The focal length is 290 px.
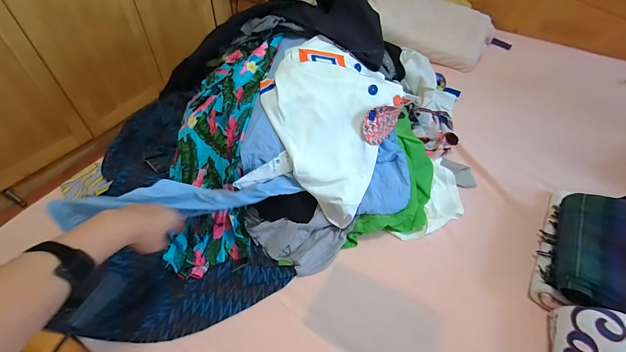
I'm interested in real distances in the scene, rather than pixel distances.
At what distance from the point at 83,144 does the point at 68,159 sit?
9.4 cm

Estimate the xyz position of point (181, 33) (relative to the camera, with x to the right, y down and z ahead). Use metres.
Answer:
(-0.788, -0.854, 1.741)

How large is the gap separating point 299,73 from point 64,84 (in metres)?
1.243

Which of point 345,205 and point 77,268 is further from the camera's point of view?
point 345,205

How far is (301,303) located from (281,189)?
11.35 inches

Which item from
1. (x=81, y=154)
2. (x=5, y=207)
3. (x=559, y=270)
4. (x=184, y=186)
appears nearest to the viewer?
(x=184, y=186)

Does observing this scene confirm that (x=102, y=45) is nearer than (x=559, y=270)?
No

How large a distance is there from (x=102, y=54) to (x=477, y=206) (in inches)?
67.82

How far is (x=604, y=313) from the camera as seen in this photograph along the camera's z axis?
0.573m

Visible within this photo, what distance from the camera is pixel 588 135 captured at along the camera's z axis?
1306 mm

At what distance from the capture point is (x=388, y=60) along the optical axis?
1.007 m

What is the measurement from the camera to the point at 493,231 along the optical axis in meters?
0.787

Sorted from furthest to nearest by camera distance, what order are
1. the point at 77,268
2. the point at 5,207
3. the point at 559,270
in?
the point at 5,207
the point at 559,270
the point at 77,268

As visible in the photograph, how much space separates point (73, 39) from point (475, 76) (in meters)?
2.038

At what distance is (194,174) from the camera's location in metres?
0.681

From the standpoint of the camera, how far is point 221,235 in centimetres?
68.9

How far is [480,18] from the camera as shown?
141.3 cm

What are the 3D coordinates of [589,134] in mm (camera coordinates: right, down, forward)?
(1204, -179, 1303)

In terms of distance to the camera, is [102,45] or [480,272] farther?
[102,45]

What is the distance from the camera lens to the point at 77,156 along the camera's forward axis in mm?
1440

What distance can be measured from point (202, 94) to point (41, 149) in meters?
1.075

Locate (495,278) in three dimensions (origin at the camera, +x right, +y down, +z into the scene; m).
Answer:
(0.435, 0.244, 0.713)

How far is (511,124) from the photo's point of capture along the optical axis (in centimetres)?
159.1
